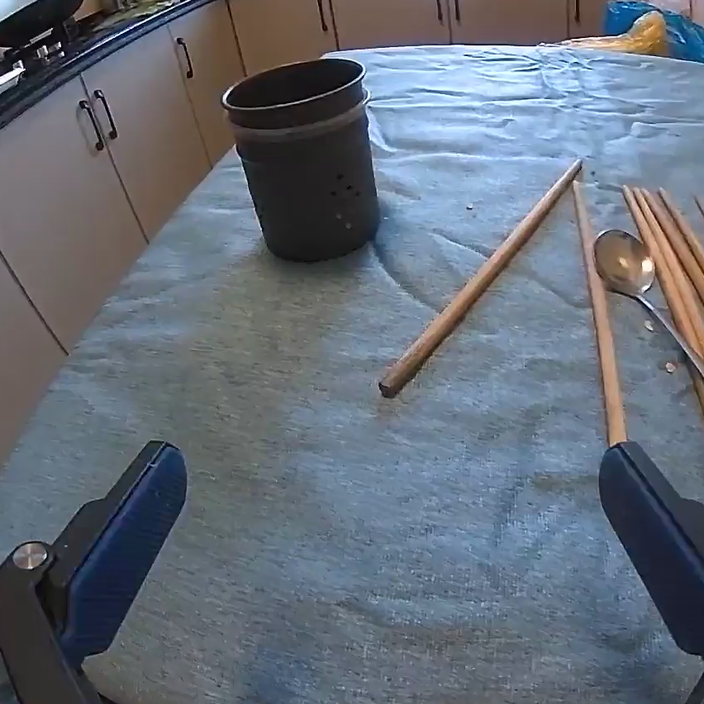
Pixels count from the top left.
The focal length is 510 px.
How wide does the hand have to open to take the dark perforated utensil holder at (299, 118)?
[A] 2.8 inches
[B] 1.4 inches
[A]
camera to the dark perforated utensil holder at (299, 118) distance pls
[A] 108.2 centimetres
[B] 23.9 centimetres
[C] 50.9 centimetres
[B]
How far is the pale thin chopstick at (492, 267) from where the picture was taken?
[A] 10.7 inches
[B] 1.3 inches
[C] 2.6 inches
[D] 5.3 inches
[A]
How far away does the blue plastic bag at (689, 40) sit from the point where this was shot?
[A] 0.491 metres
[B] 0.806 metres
[B]
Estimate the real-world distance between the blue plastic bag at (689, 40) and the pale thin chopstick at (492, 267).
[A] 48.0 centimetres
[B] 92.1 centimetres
[B]
